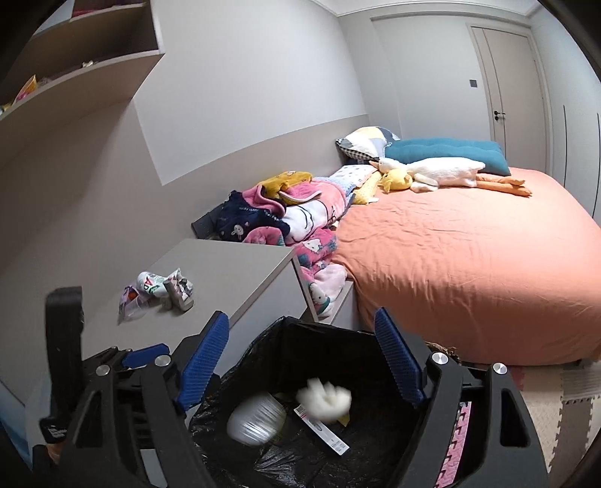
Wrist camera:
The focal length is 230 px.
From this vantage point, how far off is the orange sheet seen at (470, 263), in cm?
Approx. 68.7 centimetres.
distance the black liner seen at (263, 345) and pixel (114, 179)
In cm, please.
Approx. 67.3 centimetres.
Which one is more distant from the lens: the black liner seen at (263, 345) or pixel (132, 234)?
Pixel (132, 234).
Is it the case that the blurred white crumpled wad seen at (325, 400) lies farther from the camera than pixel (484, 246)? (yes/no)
No.
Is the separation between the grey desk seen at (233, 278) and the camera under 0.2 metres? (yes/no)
No.
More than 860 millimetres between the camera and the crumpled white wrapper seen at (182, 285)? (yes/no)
No.
